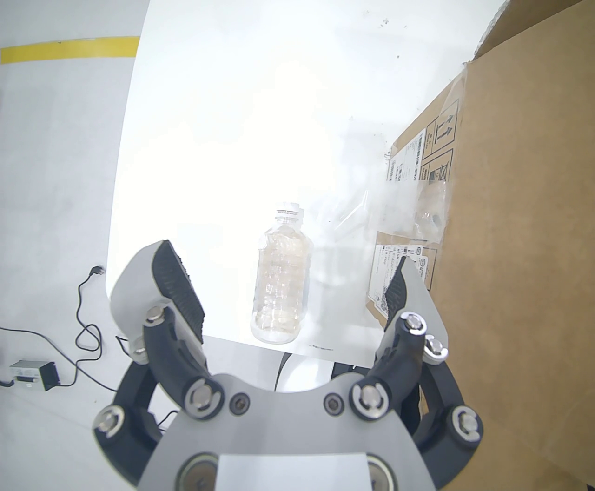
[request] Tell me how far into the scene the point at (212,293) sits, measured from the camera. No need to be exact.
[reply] Approximately 13 inches.
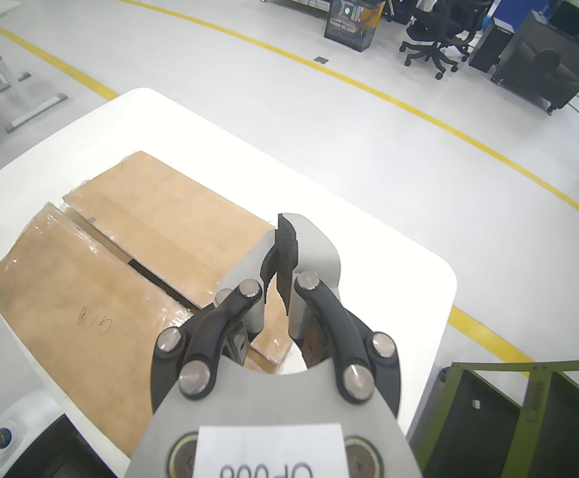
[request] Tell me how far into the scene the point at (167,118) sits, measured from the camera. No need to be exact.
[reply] Approximately 23 inches.
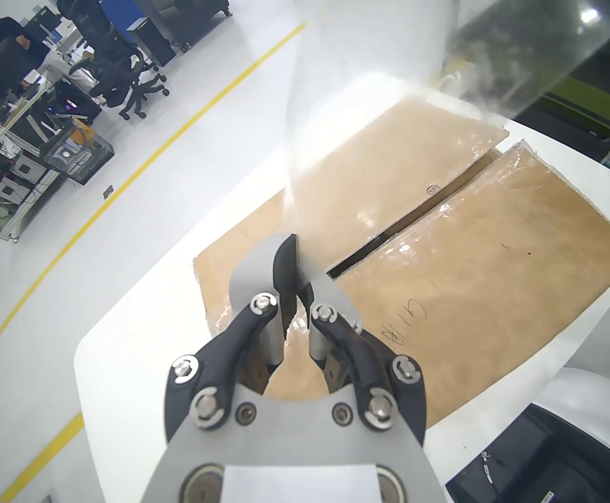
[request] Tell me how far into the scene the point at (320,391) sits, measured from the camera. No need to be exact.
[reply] Approximately 7 inches.
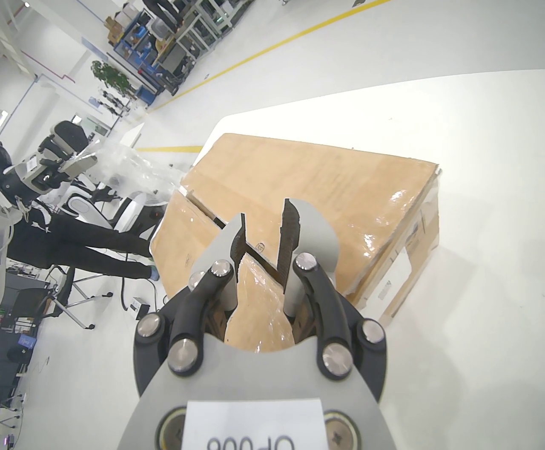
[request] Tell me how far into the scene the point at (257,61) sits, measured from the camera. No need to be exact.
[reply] Approximately 95 inches.
